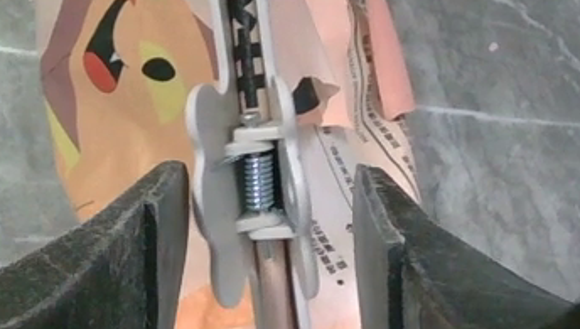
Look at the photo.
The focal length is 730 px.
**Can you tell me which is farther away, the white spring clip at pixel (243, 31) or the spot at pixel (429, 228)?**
the white spring clip at pixel (243, 31)

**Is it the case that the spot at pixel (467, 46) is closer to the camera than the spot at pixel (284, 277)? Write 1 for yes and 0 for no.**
0

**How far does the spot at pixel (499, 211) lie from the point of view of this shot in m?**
0.338 meters

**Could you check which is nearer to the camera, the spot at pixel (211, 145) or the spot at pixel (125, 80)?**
the spot at pixel (211, 145)

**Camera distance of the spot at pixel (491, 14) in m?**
0.345 meters

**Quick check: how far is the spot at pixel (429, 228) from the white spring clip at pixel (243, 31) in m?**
0.068 meters

